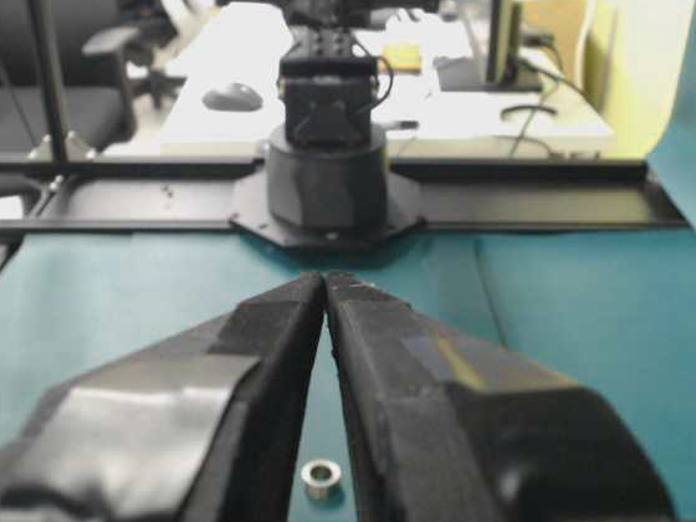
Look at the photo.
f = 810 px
Operator: What's the range from the camera to the spot at pixel (261,213)?
Robot: Around 814 millimeters.
Operator: Is the spot at pixel (457,250) more in the foreground than the spot at pixel (444,34)?
Robot: Yes.
Operator: I'm trying to tell which is farther from the camera, the spot at pixel (238,198) or the spot at pixel (540,354).
Robot: The spot at pixel (238,198).
Operator: What's the z-distance of the spot at pixel (507,139) from the camera?
Robot: Around 1103 millimeters.
Operator: Looking at this photo, what's the depth of the spot at pixel (344,204)?
Robot: Around 757 millimeters.
